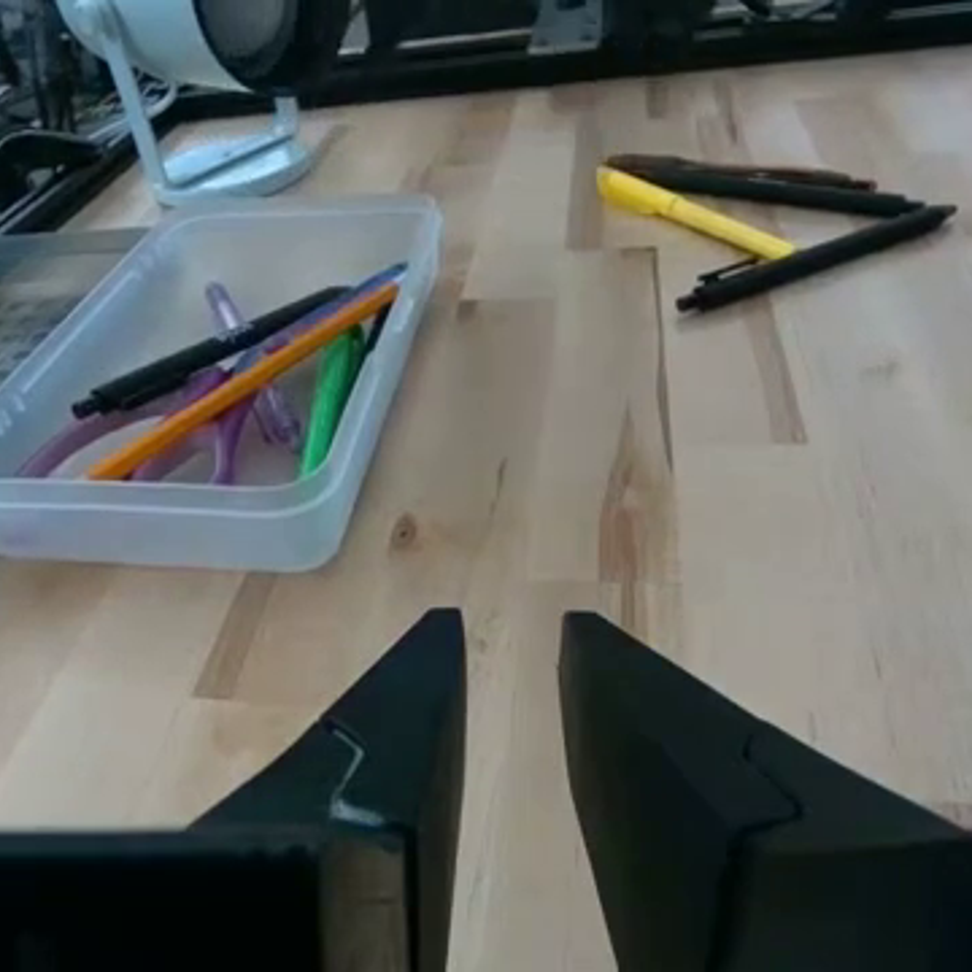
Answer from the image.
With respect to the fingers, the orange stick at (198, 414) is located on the left.
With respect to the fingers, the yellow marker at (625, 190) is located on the right.
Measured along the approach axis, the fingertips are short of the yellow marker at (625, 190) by 37.3cm.
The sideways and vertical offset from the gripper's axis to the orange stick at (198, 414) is 9.0cm left and 2.1cm down.
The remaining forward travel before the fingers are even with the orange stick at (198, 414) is 19.3cm.
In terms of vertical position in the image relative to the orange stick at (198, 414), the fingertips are further down.
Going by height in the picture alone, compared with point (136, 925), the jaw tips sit higher.
